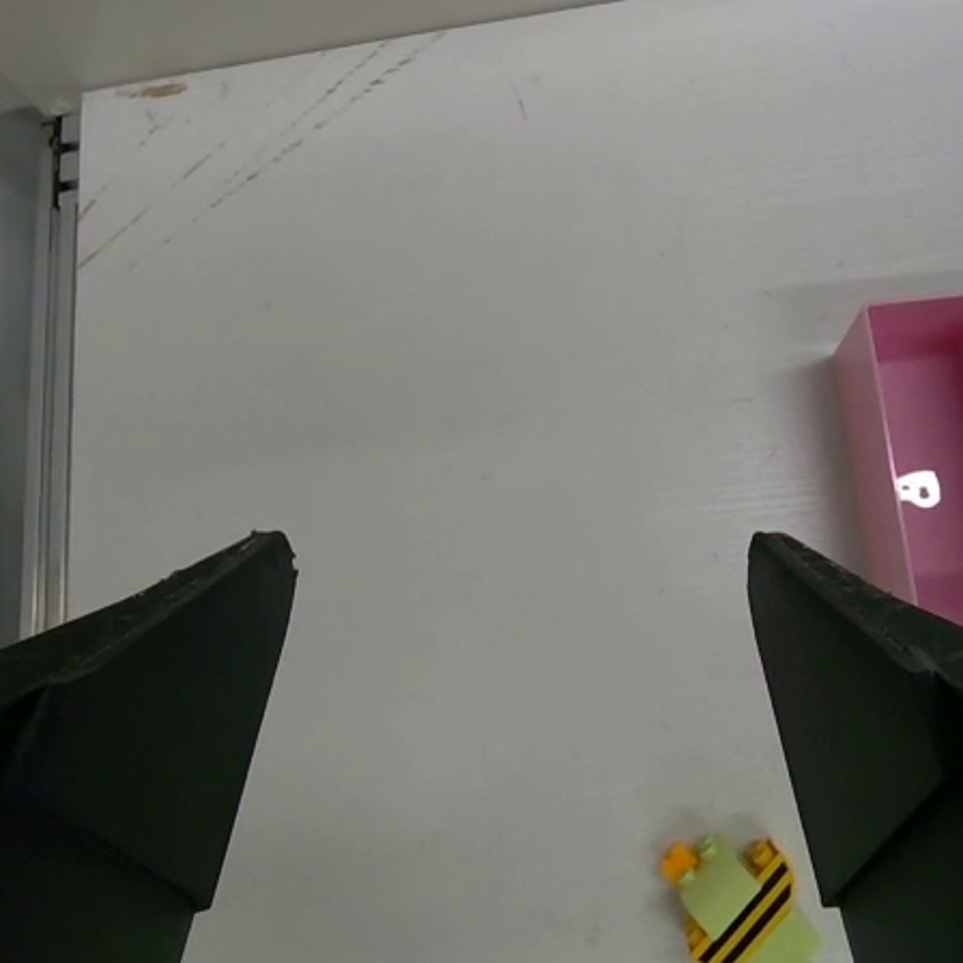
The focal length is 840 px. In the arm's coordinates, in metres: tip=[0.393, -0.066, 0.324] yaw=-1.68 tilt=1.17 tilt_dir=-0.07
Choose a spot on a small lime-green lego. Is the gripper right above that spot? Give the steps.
Small lime-green lego: pixel (738, 899)
Where the gripper would land: (593, 649)
Offset right in the picture: about 0.065 m
Offset up in the picture: about -0.113 m
Picture right, in the arm's axes = (cos(yaw), sin(yaw)) = (cos(-1.68), sin(-1.68)) = (-0.109, -0.994)
Picture up, in the arm's axes = (-sin(yaw), cos(yaw)) = (0.994, -0.109)
Move = offset right * picture right + offset up * picture up = 0.065 * (-0.109, -0.994) + (-0.113) * (0.994, -0.109) = (-0.119, -0.052) m
Target = tip + move = (0.393, -0.066) + (-0.119, -0.052) = (0.274, -0.118) m
Distance to move = sqrt((-0.119)^2 + (-0.052)^2) = 0.130 m
Lined up (within 0.02 m)? 0.130 >= 0.02, so no
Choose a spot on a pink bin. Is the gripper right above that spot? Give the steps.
Pink bin: pixel (953, 446)
Where the gripper would land: (593, 649)
Offset right in the picture: about 0.195 m
Offset up in the picture: about 0.103 m
Picture right, in the arm's axes = (cos(yaw), sin(yaw)) = (cos(-1.68), sin(-1.68)) = (-0.109, -0.994)
Picture up, in the arm's axes = (-sin(yaw), cos(yaw)) = (0.994, -0.109)
Move = offset right * picture right + offset up * picture up = 0.195 * (-0.109, -0.994) + 0.103 * (0.994, -0.109) = (0.081, -0.205) m
Target = tip + move = (0.393, -0.066) + (0.081, -0.205) = (0.474, -0.271) m
Distance to move = sqrt(0.081^2 + (-0.205)^2) = 0.220 m
Lined up (within 0.02 m)? 0.220 >= 0.02, so no
